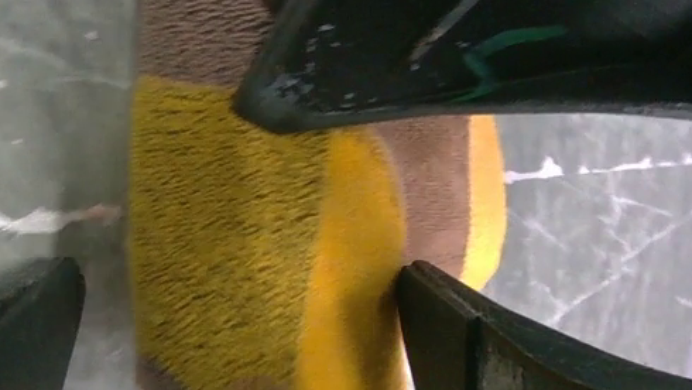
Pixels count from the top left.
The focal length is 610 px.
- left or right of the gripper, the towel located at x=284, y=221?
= right
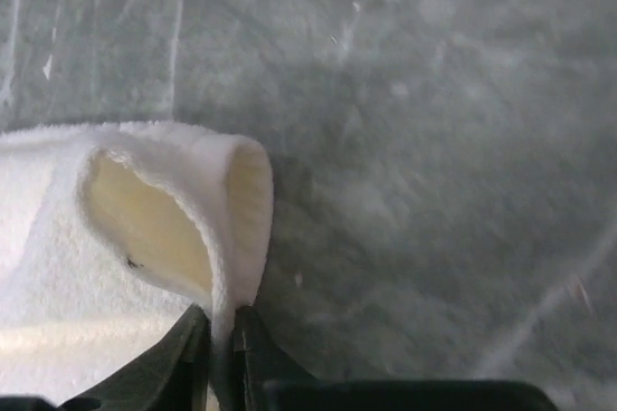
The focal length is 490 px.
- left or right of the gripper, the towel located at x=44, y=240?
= left
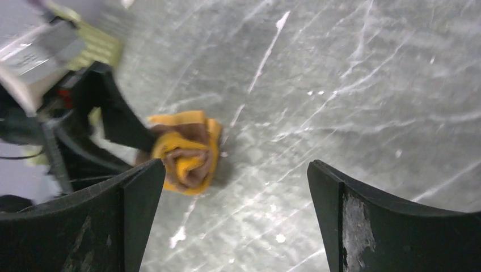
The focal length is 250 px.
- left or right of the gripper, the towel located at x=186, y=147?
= left
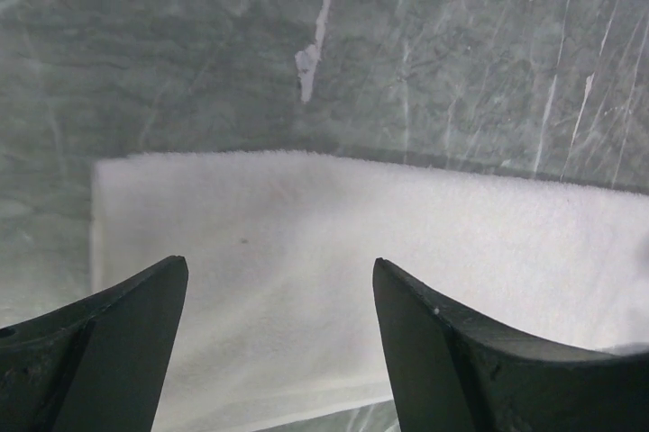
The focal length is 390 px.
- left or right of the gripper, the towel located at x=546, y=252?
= right
